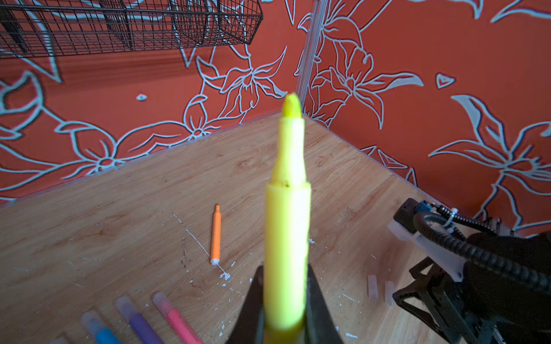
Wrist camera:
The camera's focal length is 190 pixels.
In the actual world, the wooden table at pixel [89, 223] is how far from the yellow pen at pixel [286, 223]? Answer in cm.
48.7 cm

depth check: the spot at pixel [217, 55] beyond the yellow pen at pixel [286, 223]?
Yes

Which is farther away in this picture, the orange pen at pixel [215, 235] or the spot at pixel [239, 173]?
The spot at pixel [239, 173]

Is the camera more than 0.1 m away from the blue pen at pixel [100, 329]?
Yes

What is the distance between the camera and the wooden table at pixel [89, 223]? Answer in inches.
14.5 in

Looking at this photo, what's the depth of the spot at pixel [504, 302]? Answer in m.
0.147 m

